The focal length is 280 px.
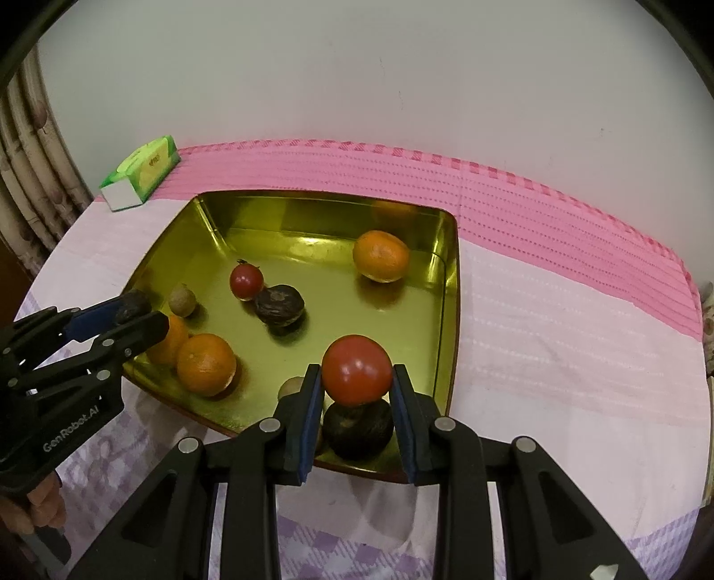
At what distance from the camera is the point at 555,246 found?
0.765 feet

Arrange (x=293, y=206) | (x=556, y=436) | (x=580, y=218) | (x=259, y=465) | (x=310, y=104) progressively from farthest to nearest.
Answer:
(x=310, y=104)
(x=580, y=218)
(x=293, y=206)
(x=556, y=436)
(x=259, y=465)

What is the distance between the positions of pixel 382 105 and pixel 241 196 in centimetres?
22.2

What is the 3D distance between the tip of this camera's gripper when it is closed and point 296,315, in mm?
76

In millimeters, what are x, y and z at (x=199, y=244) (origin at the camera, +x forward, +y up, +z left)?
(243, 61, 157)

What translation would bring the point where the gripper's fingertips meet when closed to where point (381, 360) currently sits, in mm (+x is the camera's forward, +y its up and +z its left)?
(-19, 14, -10)

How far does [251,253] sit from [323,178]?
0.134 metres

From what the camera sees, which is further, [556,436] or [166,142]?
[166,142]

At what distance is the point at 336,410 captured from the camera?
0.144m

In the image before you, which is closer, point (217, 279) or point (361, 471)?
point (361, 471)

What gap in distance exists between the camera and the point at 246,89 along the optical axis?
0.302m

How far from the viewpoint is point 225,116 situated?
13.66 inches

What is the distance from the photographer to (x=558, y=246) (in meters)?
0.232

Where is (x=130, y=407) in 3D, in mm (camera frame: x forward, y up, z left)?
(160, -85, 186)

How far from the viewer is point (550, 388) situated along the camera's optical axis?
158 mm

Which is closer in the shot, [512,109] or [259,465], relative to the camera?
[259,465]

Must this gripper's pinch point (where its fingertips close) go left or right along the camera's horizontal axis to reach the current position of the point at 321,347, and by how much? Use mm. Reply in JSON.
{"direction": "left", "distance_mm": 24}

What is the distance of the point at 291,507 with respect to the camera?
0.425 feet

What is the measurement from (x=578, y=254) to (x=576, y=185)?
0.432ft

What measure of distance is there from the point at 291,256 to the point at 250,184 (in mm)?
151

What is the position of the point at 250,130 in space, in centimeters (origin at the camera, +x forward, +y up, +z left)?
(36.4, 28.6, 17.2)

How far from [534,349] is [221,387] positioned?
22.5 cm

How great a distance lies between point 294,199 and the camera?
21.5 cm

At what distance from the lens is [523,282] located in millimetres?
210

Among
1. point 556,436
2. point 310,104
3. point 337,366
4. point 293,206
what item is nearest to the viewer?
point 337,366

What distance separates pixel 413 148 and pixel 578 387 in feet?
1.109

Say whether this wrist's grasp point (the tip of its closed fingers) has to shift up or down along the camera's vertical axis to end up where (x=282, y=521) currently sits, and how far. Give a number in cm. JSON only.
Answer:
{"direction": "down", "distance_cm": 9.4}
